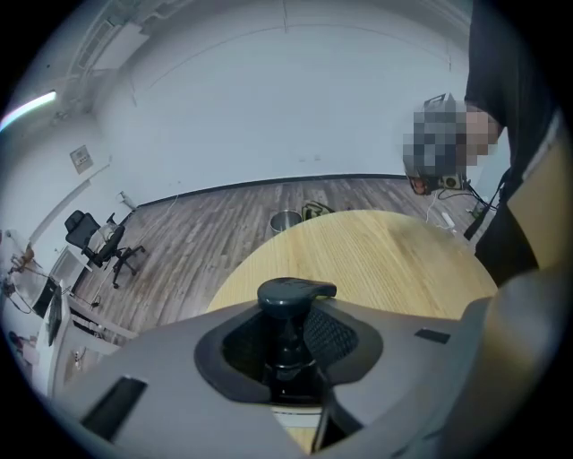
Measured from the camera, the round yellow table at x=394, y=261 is 210 millimeters away.
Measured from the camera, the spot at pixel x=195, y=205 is 2177 millimeters away.
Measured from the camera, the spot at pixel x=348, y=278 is 206 millimeters away.
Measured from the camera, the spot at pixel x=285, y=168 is 2203 millimeters away.
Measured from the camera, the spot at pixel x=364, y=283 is 194 millimeters away.
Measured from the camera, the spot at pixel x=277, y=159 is 2090 millimeters away.
